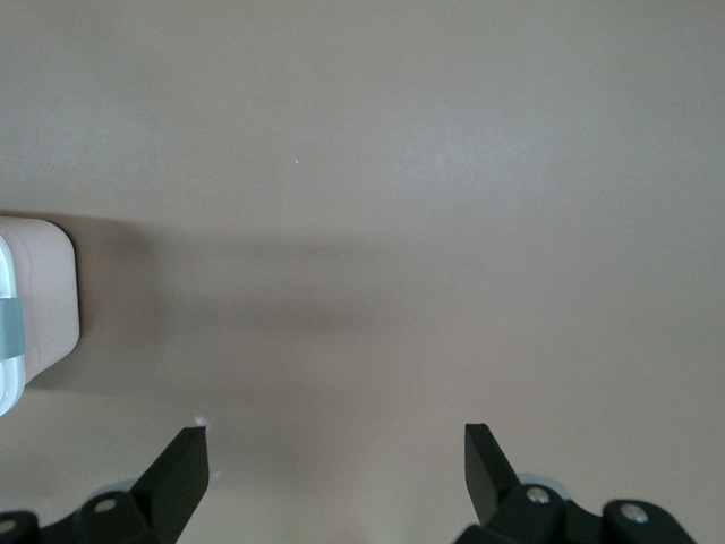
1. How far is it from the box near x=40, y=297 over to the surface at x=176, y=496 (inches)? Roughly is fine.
~20 in
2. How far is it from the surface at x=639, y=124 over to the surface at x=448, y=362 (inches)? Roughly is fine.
~15 in
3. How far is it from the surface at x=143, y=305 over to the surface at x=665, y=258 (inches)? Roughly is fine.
~28 in
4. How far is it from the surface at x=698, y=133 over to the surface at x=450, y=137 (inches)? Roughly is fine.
~12 in
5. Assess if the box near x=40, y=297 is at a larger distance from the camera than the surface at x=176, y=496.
yes
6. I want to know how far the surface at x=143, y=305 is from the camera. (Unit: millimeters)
It's about 608 mm away.
